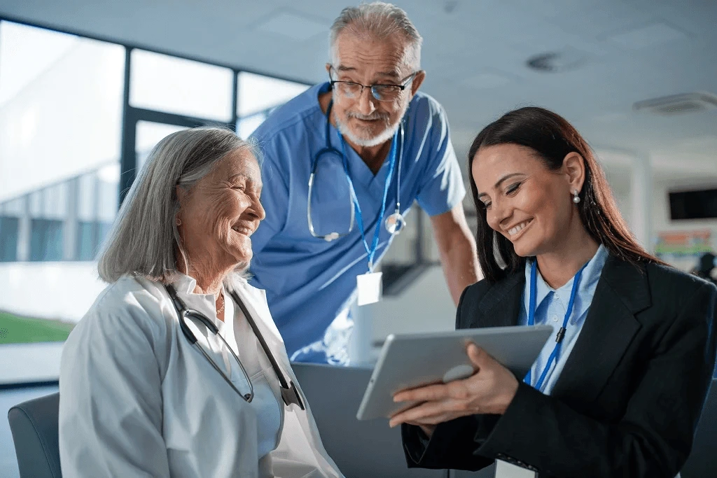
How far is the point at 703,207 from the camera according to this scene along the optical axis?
12281mm

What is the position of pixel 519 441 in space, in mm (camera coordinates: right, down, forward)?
(250, 314, 958)

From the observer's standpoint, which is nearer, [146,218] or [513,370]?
[513,370]

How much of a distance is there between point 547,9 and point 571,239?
3.65 m

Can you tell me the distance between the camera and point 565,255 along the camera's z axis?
4.12 feet

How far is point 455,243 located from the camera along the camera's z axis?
2.09 m

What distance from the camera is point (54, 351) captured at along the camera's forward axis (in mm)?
5469

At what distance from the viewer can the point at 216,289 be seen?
136 cm

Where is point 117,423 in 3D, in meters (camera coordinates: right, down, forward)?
(-0.39, 0.30, 1.00)

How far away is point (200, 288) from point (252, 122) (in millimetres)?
4873

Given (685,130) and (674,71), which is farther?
(685,130)

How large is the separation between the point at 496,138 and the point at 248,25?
3.86 meters

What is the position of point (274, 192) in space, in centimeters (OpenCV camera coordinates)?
(-24, -13, 179)

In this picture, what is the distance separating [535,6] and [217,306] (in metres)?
3.77

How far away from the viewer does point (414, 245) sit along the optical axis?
930 centimetres

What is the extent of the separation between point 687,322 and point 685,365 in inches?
2.9

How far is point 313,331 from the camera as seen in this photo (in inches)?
75.9

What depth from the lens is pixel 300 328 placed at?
6.23 ft

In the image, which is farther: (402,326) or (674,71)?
(402,326)

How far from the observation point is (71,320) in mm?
5426

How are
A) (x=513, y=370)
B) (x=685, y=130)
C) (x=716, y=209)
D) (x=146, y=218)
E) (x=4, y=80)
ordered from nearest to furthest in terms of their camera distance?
(x=513, y=370) < (x=146, y=218) < (x=4, y=80) < (x=685, y=130) < (x=716, y=209)

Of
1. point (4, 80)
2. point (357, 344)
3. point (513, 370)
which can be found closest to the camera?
point (513, 370)

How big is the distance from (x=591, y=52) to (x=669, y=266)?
471cm
